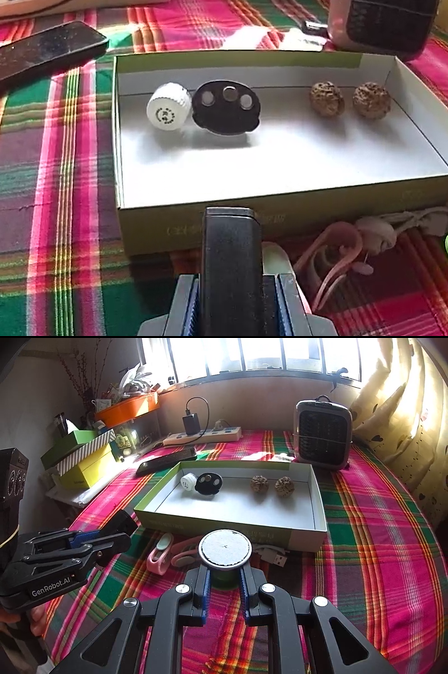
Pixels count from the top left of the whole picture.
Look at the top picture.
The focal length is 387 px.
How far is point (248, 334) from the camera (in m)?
0.097
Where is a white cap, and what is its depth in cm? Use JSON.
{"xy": [167, 104], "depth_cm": 23.8}
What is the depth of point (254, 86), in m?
0.300
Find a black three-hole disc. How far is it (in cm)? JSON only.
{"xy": [227, 105], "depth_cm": 25.3}
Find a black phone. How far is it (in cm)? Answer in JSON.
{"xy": [22, 60], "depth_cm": 28.8}
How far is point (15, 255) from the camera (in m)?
0.178
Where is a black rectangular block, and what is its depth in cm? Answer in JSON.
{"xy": [232, 289], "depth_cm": 10.5}
